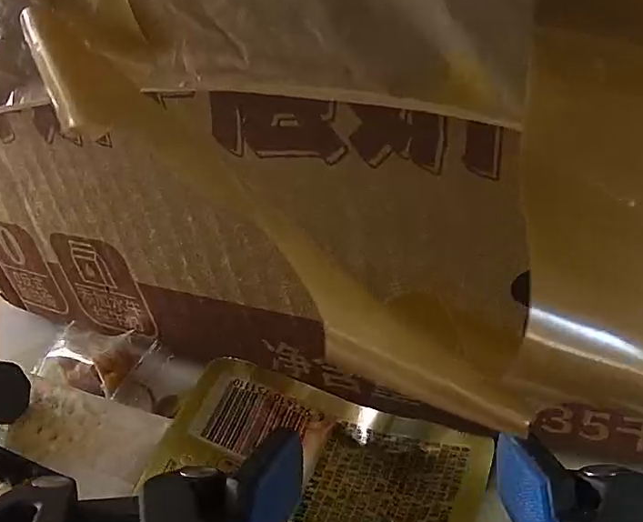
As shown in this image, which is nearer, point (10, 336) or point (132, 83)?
point (132, 83)

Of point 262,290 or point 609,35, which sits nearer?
point 609,35

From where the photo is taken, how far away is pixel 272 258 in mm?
167

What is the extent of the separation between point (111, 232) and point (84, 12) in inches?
2.85

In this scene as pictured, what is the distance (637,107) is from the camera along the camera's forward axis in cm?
8.9

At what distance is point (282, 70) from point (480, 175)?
0.042m

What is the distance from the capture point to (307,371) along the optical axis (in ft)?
0.628

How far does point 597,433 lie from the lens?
6.09 inches

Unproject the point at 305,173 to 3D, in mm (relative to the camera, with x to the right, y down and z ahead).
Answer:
(-4, -19, 143)

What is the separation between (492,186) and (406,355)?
0.191ft

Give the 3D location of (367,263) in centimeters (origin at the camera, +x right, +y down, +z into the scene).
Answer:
(1.0, 0.0, 15.2)

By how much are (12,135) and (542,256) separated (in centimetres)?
16.6

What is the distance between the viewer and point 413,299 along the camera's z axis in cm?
15.3

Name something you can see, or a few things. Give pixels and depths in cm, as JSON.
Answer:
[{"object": "cardboard box", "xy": [238, 257], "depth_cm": 17.2}, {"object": "gold pouch", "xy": [374, 494], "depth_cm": 16.9}]

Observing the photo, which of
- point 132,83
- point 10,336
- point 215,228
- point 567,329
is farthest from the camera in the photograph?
point 10,336

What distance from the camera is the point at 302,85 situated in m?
0.124

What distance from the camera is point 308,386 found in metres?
0.192

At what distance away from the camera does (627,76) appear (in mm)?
92
